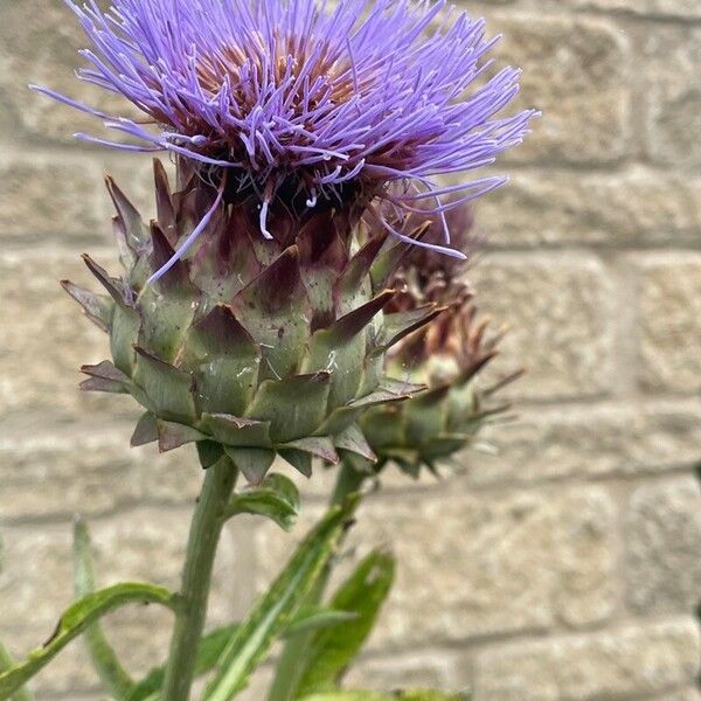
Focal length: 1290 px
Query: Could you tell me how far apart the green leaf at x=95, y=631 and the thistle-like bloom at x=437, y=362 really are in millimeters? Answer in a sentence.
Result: Measured in 3D, the distance from the green leaf at x=95, y=631 to the thistle-like bloom at x=437, y=362 is 152 mm.
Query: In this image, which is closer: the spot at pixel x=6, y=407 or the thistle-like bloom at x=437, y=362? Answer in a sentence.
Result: Between the spot at pixel x=6, y=407 and the thistle-like bloom at x=437, y=362, the lens is nearest to the thistle-like bloom at x=437, y=362.
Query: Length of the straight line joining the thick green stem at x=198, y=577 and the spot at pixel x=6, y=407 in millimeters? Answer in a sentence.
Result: A string stretched from the thick green stem at x=198, y=577 to the spot at pixel x=6, y=407 would measure 288 mm.
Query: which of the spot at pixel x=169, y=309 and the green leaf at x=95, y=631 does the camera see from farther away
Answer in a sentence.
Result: Ranking the spot at pixel x=169, y=309 and the green leaf at x=95, y=631 by depth, the farther comes out as the green leaf at x=95, y=631.
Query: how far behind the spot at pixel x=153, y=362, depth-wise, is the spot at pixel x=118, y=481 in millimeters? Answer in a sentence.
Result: The spot at pixel x=118, y=481 is farther from the camera than the spot at pixel x=153, y=362 by 309 mm.
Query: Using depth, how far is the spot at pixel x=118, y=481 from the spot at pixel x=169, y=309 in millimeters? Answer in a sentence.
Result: The estimated distance from the spot at pixel x=169, y=309 to the spot at pixel x=118, y=481 is 321 mm.
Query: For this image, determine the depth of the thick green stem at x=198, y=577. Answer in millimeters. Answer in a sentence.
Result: The image puts the thick green stem at x=198, y=577 at a depth of 383 mm.
